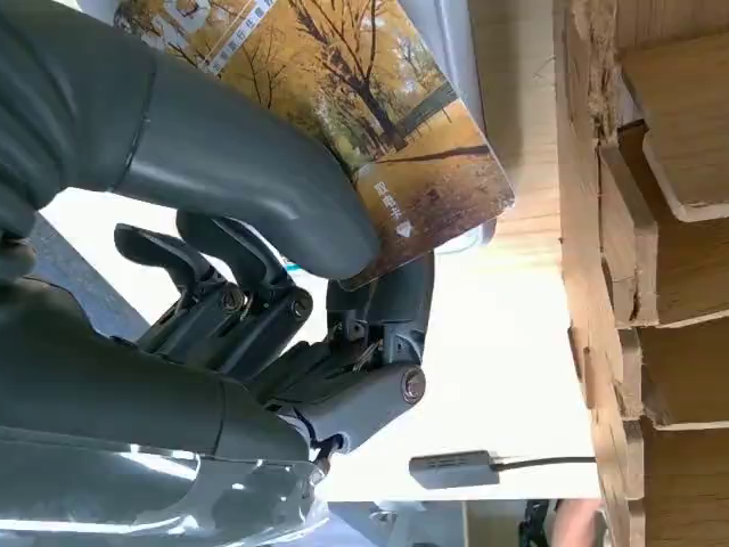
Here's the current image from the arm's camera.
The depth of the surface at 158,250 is 158 millimetres.
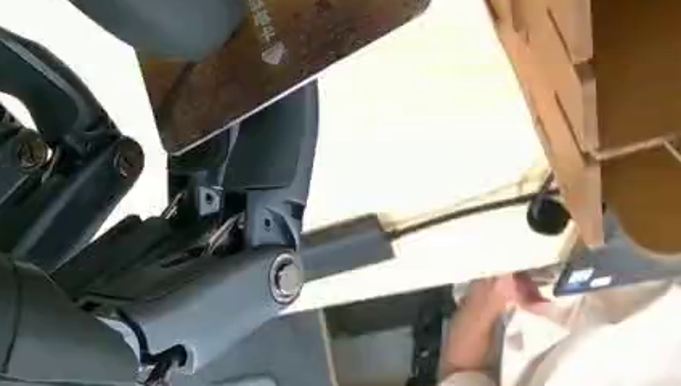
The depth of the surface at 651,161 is 212 millimetres.
